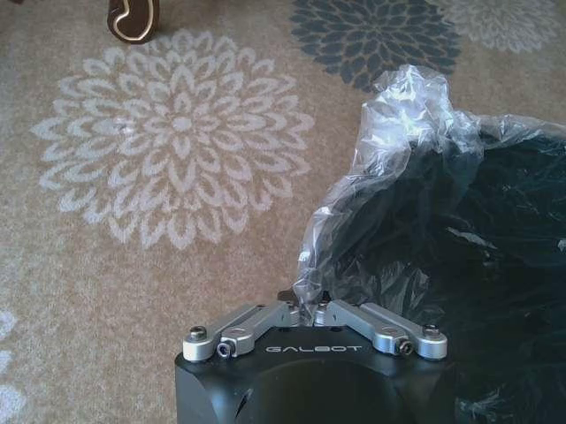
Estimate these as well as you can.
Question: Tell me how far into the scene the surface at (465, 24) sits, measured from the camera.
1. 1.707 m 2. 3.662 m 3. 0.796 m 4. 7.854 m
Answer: 3

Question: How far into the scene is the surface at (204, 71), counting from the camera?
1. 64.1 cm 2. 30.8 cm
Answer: 1

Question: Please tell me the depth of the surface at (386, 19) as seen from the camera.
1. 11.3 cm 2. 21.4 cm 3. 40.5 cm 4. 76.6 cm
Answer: 4

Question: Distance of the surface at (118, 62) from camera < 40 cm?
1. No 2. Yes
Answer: 1

